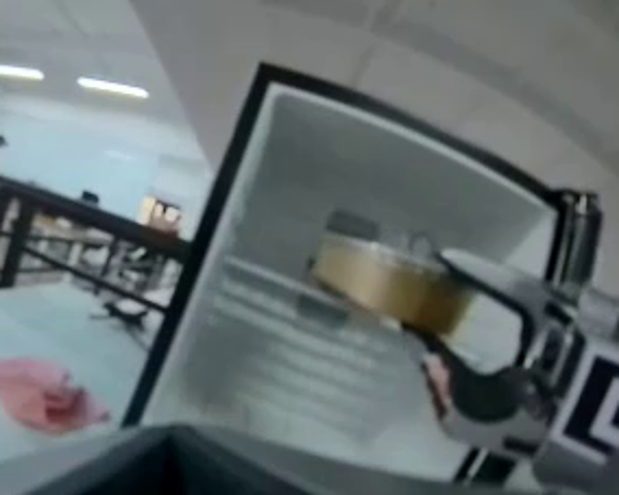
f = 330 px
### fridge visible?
yes

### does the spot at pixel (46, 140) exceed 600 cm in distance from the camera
no

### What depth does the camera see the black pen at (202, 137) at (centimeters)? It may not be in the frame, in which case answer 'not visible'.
not visible

